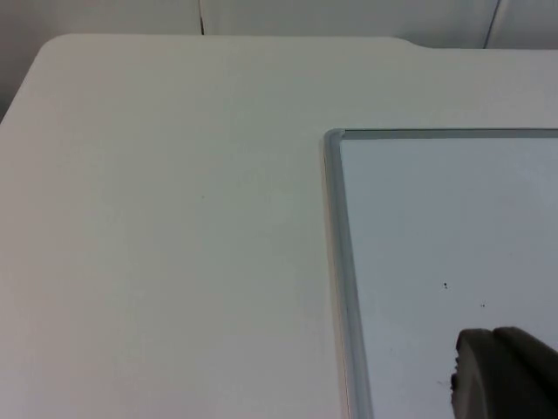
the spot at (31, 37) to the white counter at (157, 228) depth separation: 0.220 m.
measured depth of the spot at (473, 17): 0.744 m.
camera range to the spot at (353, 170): 0.562 m.
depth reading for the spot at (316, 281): 0.467 m.
